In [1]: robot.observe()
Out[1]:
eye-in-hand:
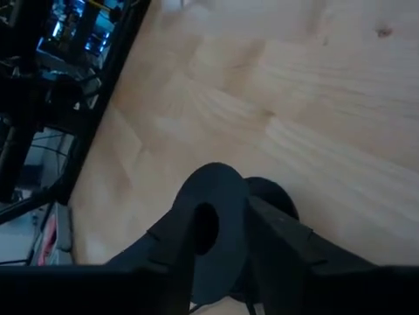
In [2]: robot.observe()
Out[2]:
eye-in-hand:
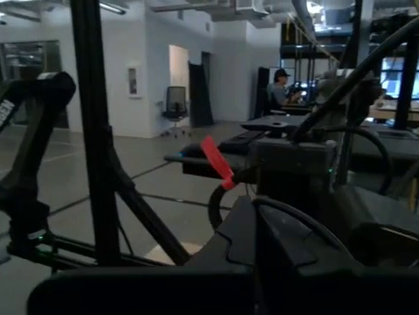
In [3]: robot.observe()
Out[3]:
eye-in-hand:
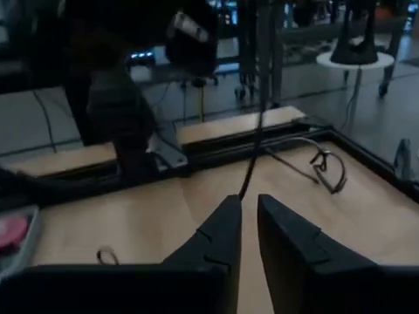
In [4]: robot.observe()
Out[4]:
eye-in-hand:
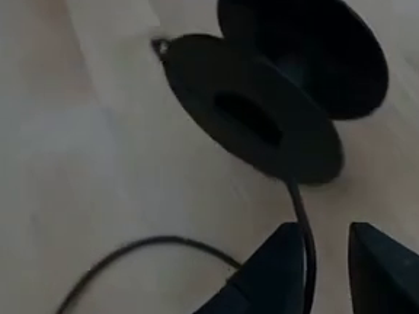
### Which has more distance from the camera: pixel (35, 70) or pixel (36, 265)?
pixel (35, 70)

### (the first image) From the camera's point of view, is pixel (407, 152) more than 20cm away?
no

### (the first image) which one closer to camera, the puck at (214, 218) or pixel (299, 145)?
the puck at (214, 218)

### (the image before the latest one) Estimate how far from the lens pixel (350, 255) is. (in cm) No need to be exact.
approx. 6cm

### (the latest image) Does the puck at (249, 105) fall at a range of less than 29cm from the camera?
yes

